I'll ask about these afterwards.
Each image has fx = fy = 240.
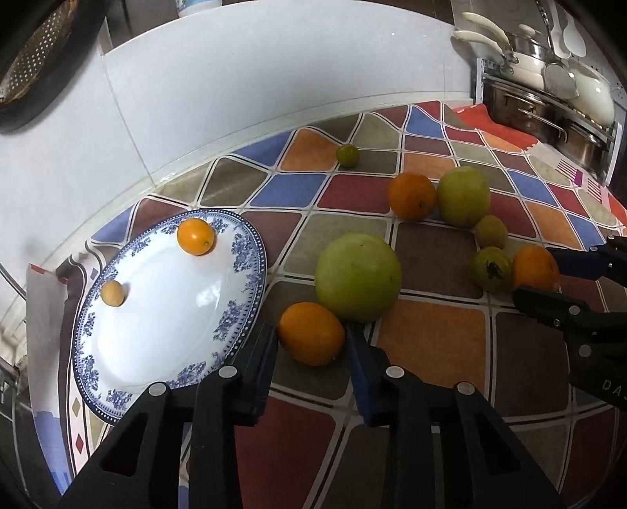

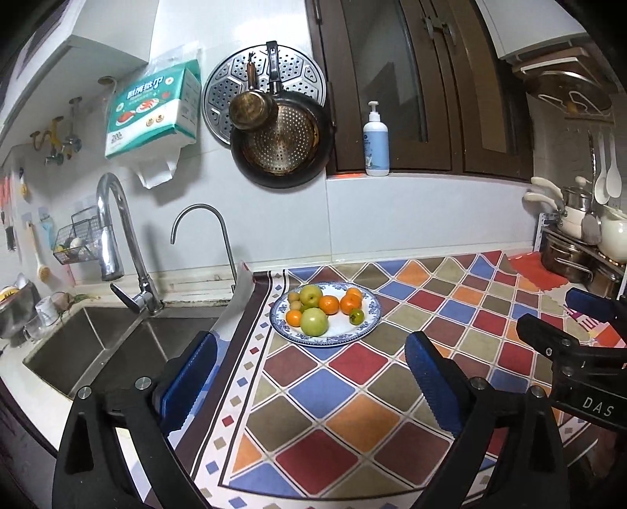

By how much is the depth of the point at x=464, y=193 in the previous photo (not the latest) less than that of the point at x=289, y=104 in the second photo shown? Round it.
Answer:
26 centimeters.
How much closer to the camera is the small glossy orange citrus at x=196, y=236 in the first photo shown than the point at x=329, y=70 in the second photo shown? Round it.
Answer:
28 centimeters.
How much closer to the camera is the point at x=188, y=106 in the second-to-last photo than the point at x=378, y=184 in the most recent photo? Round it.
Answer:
31 centimeters.
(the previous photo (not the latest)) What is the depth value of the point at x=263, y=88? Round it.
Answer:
Roughly 24 centimeters.
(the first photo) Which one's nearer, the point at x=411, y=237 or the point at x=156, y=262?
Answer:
The point at x=411, y=237.
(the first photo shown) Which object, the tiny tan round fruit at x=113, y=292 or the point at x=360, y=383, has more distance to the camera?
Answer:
The tiny tan round fruit at x=113, y=292.
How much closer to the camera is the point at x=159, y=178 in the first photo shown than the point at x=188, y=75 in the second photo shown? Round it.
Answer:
11 centimeters.
